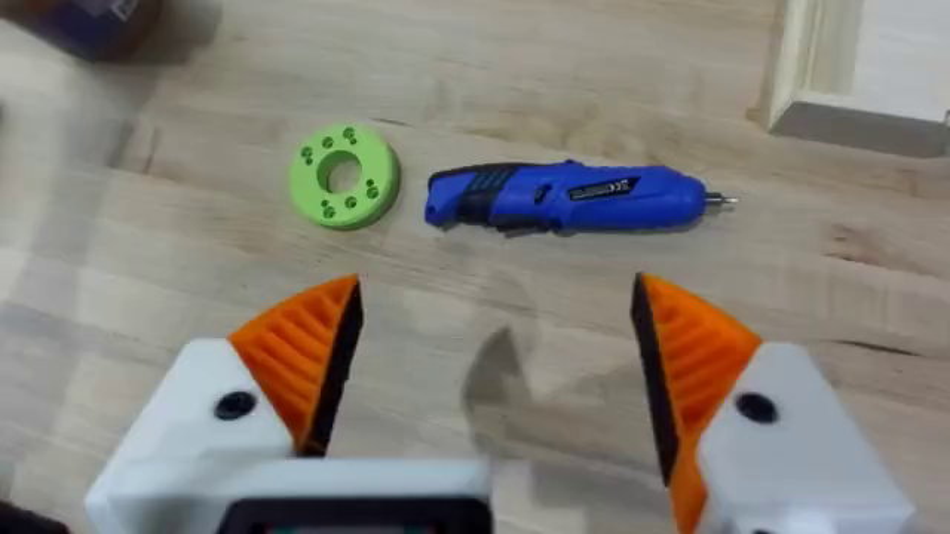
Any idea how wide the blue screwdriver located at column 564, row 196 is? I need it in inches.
Roughly 2.0 in.
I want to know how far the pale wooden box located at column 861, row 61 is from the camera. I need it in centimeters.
Looks like 37.1 cm.
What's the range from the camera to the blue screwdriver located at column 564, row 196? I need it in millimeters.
I'd estimate 387 mm.
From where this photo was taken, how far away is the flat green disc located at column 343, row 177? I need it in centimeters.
45.8 cm, roughly.
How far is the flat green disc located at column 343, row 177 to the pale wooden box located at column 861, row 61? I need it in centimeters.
The distance is about 39.1 cm.
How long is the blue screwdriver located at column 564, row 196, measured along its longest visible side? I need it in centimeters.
22.0 cm.
